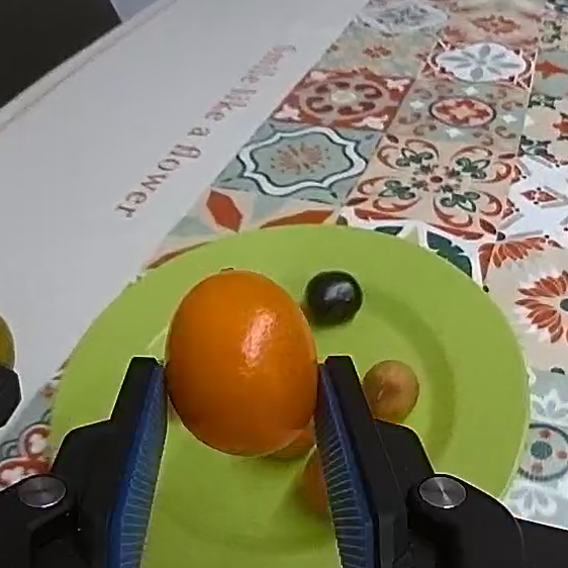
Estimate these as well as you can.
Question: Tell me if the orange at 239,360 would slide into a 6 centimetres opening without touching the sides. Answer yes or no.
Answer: Yes.

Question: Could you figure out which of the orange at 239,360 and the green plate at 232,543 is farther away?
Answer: The green plate.

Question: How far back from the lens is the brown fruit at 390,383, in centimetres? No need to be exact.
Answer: Roughly 25 centimetres.

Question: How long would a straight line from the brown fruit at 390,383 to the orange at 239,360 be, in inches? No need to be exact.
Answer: Roughly 6 inches.

